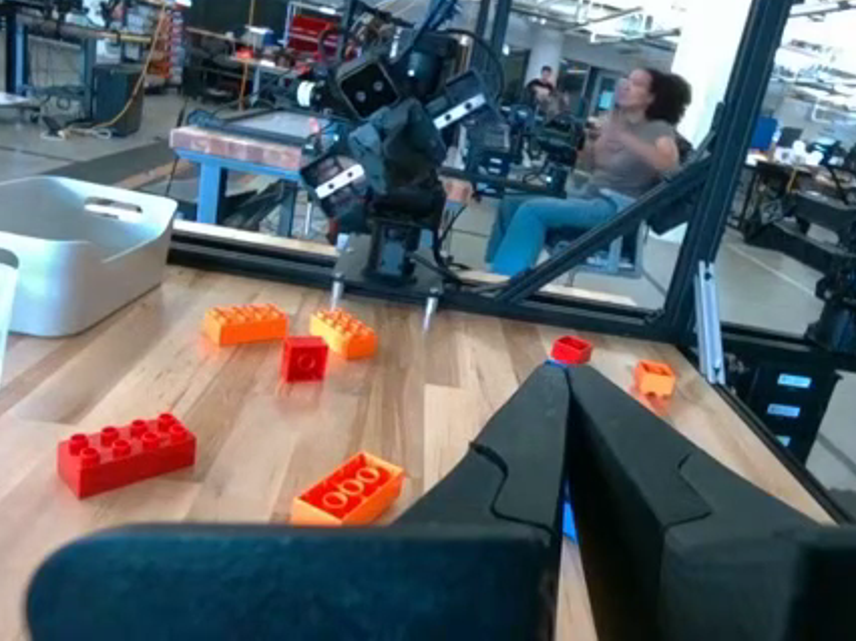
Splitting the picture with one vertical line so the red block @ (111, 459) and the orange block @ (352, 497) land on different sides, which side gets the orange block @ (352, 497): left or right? right
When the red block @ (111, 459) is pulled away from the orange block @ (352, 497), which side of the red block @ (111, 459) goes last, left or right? right
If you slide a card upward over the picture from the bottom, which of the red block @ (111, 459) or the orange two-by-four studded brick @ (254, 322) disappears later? the orange two-by-four studded brick
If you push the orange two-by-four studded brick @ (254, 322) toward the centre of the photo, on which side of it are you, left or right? left
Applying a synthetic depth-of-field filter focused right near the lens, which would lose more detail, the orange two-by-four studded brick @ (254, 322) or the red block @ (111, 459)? the orange two-by-four studded brick
